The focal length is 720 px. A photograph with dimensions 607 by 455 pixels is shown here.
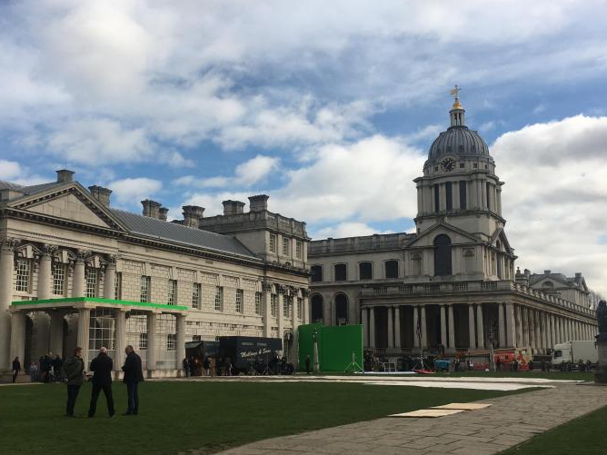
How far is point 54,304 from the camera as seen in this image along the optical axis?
39891 mm

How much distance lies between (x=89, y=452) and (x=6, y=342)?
107ft

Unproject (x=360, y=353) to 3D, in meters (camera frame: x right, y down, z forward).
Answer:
(4.68, 10.47, 59.40)

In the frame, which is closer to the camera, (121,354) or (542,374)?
(121,354)

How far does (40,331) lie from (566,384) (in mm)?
29759

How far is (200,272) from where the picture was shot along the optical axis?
195 ft

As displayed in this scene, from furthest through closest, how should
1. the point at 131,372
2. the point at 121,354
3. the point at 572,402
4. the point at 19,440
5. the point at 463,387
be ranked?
the point at 121,354
the point at 463,387
the point at 572,402
the point at 131,372
the point at 19,440

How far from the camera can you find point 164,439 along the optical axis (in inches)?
507

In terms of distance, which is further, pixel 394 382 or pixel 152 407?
pixel 394 382

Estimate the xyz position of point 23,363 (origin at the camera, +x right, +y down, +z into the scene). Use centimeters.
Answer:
(-1673, 814, 4192)

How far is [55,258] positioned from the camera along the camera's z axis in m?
45.1

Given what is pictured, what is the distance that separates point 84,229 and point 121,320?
8.45m

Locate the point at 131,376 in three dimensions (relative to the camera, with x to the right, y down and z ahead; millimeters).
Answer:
(-4240, 3672, 17405)

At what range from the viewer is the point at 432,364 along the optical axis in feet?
220

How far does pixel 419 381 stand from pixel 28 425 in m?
25.5

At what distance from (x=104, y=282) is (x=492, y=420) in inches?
1476

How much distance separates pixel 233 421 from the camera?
15.9 m

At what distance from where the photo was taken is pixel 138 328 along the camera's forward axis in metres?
51.0

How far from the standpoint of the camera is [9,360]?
133 ft

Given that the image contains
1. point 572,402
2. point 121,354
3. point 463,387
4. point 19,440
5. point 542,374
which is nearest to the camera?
point 19,440

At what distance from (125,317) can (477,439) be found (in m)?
33.2

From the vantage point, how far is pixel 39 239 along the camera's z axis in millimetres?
43769

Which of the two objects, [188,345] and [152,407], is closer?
[152,407]
